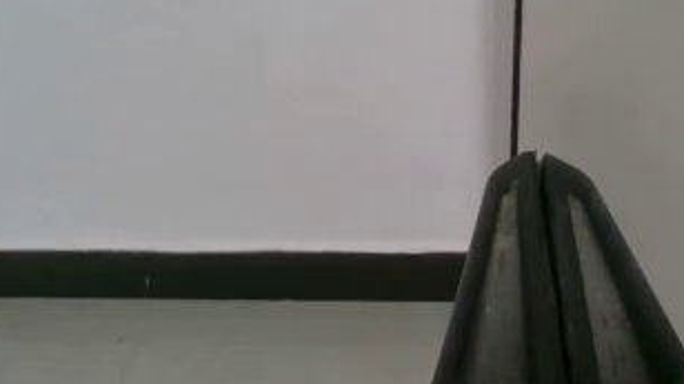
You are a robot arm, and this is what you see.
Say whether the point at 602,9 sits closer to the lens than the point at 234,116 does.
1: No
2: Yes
2
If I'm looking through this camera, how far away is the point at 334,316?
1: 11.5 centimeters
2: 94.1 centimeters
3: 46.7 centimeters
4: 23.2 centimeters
2
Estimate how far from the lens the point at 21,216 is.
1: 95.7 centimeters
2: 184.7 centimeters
1
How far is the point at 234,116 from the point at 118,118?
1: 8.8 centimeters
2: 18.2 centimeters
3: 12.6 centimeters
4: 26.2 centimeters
3
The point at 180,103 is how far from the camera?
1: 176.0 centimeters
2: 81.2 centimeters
2
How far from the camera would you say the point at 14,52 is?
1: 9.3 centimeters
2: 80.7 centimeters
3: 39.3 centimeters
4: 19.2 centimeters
2
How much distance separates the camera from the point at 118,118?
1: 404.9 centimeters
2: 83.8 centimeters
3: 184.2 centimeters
2
